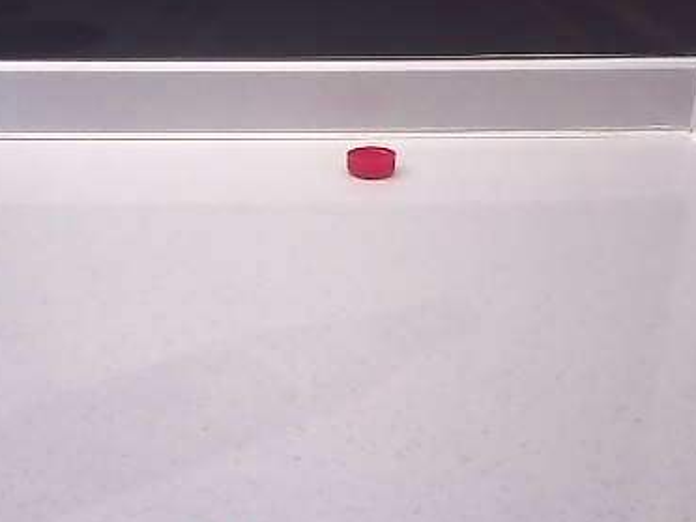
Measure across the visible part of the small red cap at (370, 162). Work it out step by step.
Actual span ≈ 3.2 cm
Endpoints: (348, 162), (395, 162)
Span in pixels = 395 - 348 = 47 px
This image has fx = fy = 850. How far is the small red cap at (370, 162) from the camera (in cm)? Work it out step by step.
Distance from the camera = focal length × actual span / span in pixels = 850 × 3.2 / 47 = 57.9 cm
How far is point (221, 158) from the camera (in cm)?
61.2
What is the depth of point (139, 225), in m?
0.496
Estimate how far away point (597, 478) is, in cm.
29.2
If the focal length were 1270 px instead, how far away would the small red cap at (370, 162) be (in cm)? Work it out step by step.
Distance from the camera = focal length × actual span / span in pixels = 1270 × 3.2 / 47 = 86.5 cm
